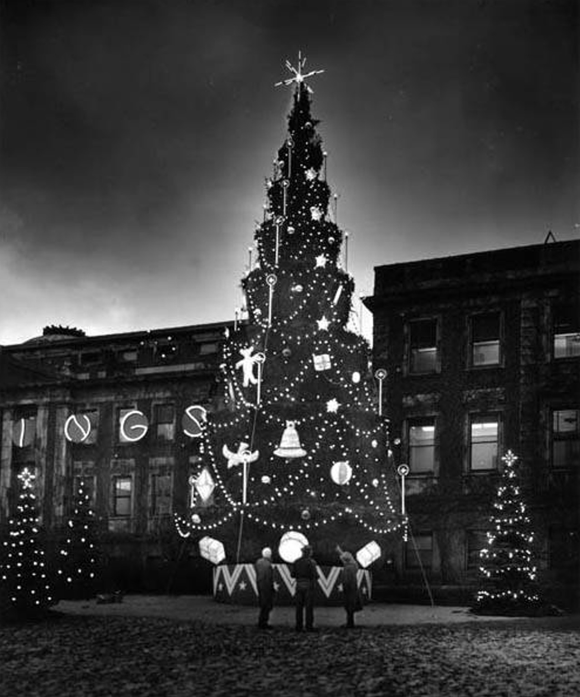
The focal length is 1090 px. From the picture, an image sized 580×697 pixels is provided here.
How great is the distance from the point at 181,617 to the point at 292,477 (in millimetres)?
6118

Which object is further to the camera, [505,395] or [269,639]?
[505,395]

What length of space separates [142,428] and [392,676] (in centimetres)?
3491

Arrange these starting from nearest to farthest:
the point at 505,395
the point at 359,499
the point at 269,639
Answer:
the point at 269,639 → the point at 359,499 → the point at 505,395

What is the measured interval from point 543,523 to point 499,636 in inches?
593

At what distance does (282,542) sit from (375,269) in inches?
575

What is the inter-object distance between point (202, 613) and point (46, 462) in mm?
26183

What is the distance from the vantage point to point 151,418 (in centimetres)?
5047

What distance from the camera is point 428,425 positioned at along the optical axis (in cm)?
3822

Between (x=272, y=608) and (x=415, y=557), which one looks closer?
(x=272, y=608)

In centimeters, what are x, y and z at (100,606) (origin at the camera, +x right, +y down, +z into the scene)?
(-537, 729, 3078)

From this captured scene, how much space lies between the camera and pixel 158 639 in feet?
64.0

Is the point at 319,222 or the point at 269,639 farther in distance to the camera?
the point at 319,222

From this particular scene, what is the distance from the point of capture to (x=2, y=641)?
19.6 meters

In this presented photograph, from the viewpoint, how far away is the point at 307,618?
21578 millimetres

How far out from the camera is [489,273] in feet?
125

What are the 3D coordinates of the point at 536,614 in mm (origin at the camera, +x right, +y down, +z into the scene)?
(6326, 6822, 27918)

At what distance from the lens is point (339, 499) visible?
3064 centimetres

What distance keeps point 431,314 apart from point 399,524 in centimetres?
958

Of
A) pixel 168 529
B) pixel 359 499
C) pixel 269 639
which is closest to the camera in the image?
pixel 269 639

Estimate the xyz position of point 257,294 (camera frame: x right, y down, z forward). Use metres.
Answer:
(-0.98, -1.63, 32.91)

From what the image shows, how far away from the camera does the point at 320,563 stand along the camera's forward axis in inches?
1176

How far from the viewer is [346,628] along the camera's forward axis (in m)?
22.4
